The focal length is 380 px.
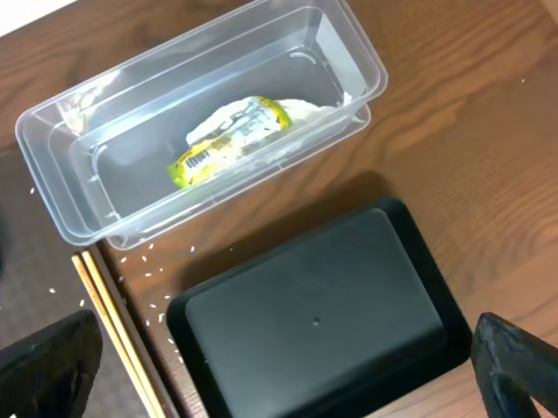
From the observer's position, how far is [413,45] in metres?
0.449

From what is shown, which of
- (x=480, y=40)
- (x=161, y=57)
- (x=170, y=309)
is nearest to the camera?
(x=161, y=57)

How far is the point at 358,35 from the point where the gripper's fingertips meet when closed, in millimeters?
320

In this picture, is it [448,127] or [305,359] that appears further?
[448,127]

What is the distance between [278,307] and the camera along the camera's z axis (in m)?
0.408

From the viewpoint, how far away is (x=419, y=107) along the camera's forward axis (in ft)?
1.445

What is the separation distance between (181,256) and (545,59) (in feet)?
1.610

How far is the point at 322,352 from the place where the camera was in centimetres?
40.4

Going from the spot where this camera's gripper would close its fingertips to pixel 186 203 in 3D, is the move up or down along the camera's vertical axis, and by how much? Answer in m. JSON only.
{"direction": "up", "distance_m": 0.040}

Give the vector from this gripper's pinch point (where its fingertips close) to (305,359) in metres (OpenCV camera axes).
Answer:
(0.028, 0.126, 0.308)

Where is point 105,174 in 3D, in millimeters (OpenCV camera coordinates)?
(-195, -38, 422)

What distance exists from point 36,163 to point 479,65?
19.08 inches

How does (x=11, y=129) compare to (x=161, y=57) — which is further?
(x=11, y=129)

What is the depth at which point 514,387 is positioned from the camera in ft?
0.266

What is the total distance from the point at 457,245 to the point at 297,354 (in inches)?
8.50

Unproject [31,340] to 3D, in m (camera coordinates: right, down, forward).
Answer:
(-0.049, 0.026, 0.075)

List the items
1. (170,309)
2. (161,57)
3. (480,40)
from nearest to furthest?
(161,57) → (170,309) → (480,40)

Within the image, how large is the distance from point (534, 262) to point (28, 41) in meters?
0.640

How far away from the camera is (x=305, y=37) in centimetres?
42.8

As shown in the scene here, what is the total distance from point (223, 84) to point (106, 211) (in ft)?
0.639

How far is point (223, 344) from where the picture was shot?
403mm

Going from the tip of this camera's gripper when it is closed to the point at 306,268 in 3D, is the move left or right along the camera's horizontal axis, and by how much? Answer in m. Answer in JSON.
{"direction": "right", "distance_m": 0.029}

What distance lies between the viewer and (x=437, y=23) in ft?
1.486

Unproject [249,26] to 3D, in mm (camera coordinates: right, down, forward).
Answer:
(-30, -186, 381)

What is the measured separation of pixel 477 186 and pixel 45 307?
0.498 metres

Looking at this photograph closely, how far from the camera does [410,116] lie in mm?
439
